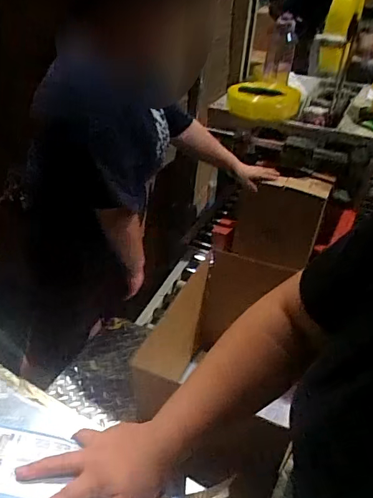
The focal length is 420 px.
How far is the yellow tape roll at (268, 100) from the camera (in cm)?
151.0
